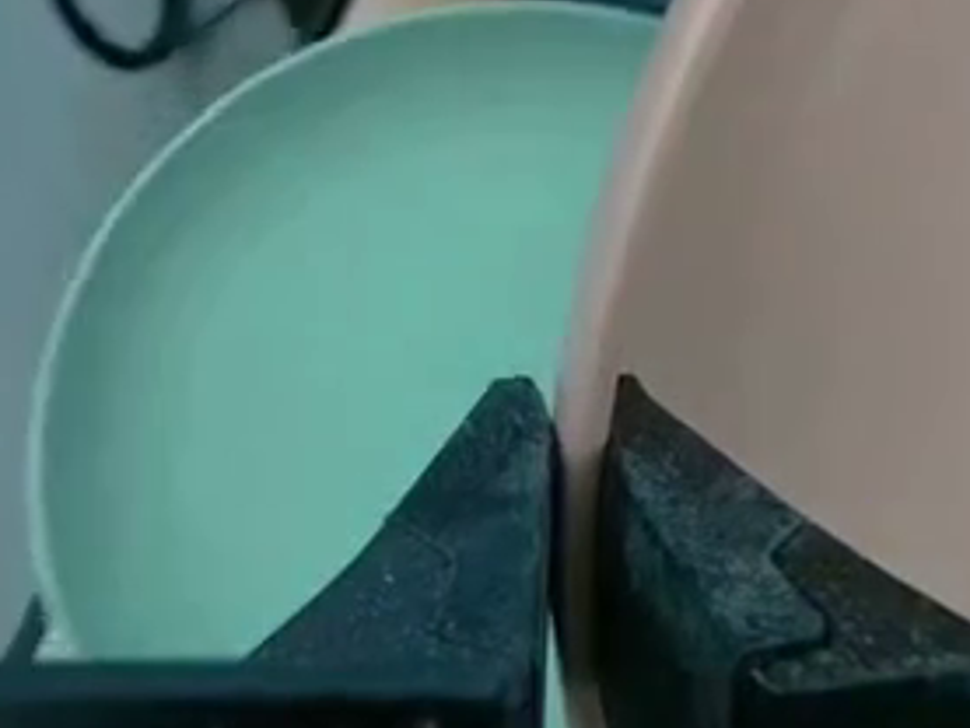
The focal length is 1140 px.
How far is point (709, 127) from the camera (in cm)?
11.4
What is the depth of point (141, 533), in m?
0.237
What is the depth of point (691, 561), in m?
0.070
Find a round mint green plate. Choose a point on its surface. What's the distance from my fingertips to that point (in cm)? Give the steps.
Where the fingertips would meet: at (573, 447), depth ≈ 11.0 cm
Round mint green plate: at (337, 250), depth ≈ 25.3 cm
Ahead = object depth - fingertip depth = 25.3 - 11.0 = 14.3 cm
Right of the fingertips ≈ -3.9 cm
Down from the fingertips ≈ -1.9 cm
Total distance = sqrt(ahead^2 + right^2 + down^2) = sqrt(14.3^2 + (-3.9)^2 + (-1.9)^2) = 14.9 cm
